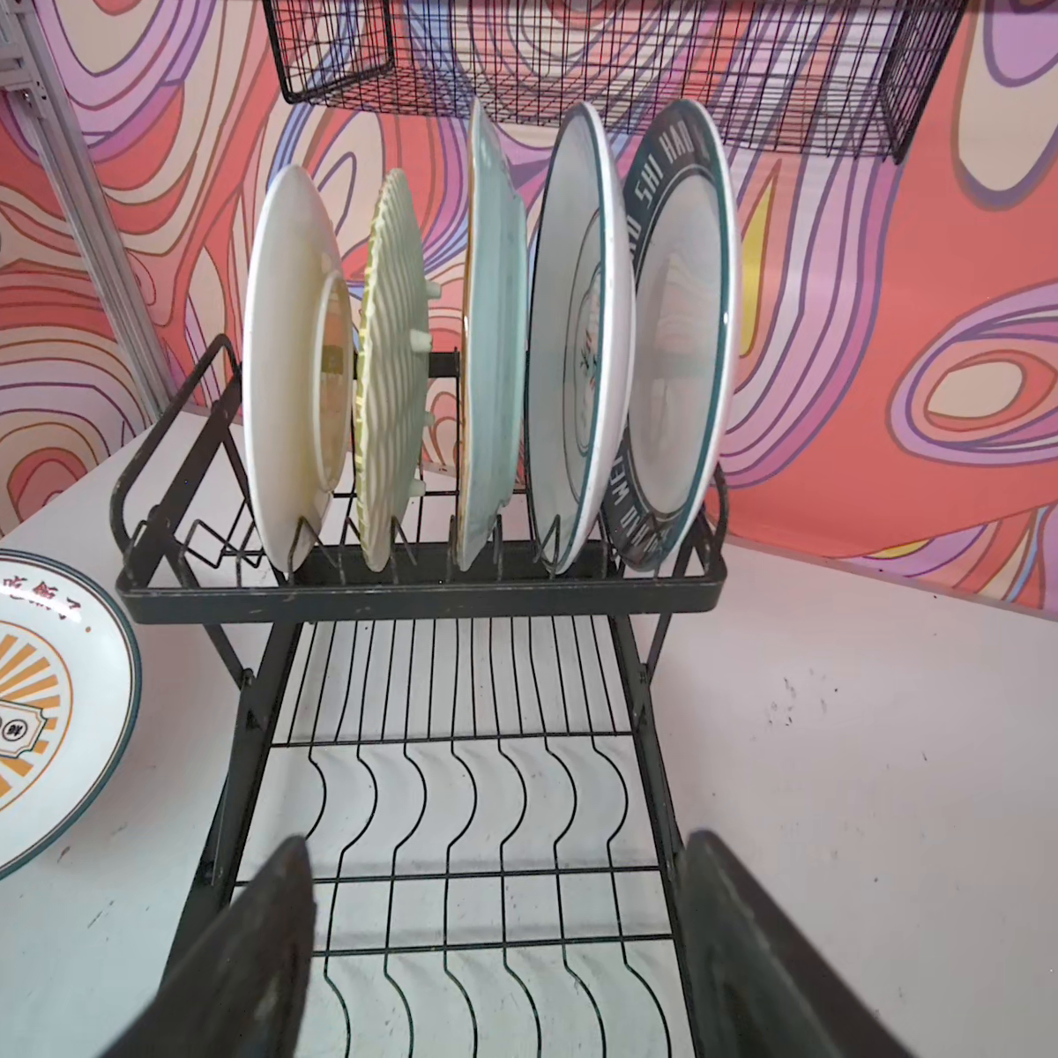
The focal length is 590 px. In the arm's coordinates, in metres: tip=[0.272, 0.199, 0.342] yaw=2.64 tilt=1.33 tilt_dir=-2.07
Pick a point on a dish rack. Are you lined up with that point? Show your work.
Dish rack: at (449, 740)
Where the gripper would land if lowered straight down: below the picture
Error right in the picture: about -0.031 m
Error up in the picture: about 0.202 m
Picture right, in the arm's axes = (cos(yaw), sin(yaw)) = (cos(2.64), sin(2.64)) = (-0.877, 0.481)
Picture up, in the arm's axes = (-sin(yaw), cos(yaw)) = (-0.481, -0.877)
Move = error right * picture right + error up * picture up = -0.031 * (-0.877, 0.481) + 0.202 * (-0.481, -0.877) = (-0.070, -0.192) m
Target = tip + move = (0.272, 0.199) + (-0.070, -0.192) = (0.202, 0.007) m
Length of the move = sqrt((-0.070)^2 + (-0.192)^2) = 0.204 m
Lined up (within 0.02 m)? 0.204 >= 0.02, so no
